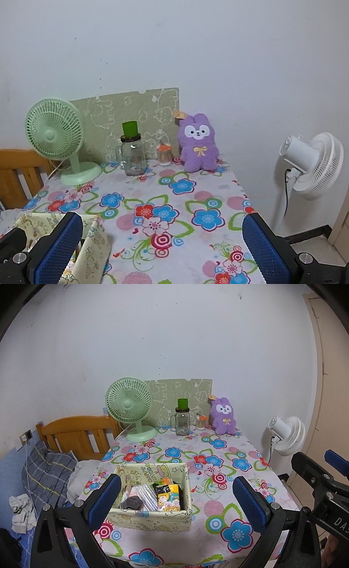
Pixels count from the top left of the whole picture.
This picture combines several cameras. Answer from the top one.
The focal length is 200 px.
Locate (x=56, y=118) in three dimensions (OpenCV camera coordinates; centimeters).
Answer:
(-36.2, -7.8, 55.2)

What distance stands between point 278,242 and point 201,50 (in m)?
0.762

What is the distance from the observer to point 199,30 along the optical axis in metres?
0.699

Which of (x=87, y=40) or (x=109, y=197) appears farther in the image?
(x=87, y=40)

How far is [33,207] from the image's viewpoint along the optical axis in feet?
1.745

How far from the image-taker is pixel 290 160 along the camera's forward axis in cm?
71.1

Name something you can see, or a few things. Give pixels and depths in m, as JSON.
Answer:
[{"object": "white floor fan", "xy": [313, 166], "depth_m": 0.666}, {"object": "box", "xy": [84, 265], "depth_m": 0.251}]

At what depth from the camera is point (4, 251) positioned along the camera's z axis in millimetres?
83

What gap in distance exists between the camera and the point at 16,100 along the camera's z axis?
726mm

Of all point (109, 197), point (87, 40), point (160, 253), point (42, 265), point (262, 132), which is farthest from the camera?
point (262, 132)

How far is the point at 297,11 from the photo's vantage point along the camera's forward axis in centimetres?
66.1

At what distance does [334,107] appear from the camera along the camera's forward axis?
31.85 inches

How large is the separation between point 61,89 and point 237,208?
785mm

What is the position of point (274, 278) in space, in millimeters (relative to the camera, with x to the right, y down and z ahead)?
(44, 57, 66)

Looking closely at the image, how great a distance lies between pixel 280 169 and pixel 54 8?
126.2 centimetres

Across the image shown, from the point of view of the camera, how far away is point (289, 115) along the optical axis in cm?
81.7

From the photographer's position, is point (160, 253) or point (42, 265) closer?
point (42, 265)

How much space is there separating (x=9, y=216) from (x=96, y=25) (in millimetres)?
859
